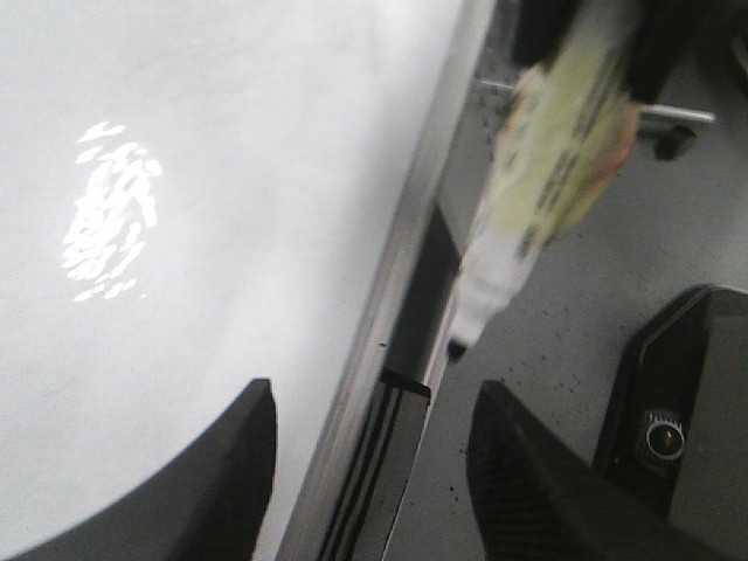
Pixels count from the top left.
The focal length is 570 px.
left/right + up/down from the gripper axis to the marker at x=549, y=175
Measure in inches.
1.4 in right and 1.8 in up.
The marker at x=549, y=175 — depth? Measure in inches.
4.6 in.
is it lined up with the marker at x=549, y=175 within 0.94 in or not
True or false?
False.
